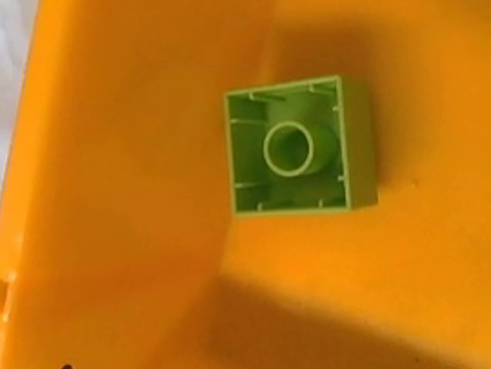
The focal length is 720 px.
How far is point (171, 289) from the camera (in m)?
0.19
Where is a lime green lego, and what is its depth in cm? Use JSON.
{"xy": [302, 155], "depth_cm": 17.6}
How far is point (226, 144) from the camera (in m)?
0.19
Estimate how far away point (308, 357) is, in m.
0.19
